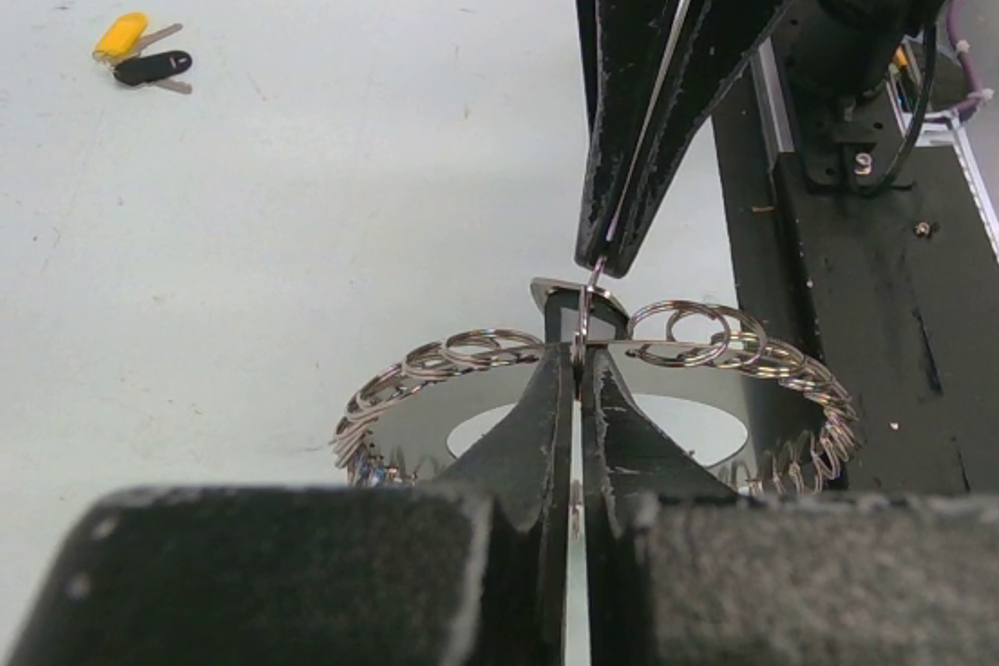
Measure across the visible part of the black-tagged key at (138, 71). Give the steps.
Real span ≈ 4.5 cm
Opposite edges: (113, 71), (183, 71)
Span in pixels = 183 − 113 = 70 px
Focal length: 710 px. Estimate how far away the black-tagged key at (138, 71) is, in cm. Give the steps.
Distance = focal length × real span / span in pixels = 710 × 4.5 / 70 = 45.6 cm
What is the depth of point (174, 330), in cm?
38.3
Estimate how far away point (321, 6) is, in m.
0.526
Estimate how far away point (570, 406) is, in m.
0.116
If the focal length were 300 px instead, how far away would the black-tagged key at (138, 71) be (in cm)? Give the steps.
Distance = focal length × real span / span in pixels = 300 × 4.5 / 70 = 19.3 cm
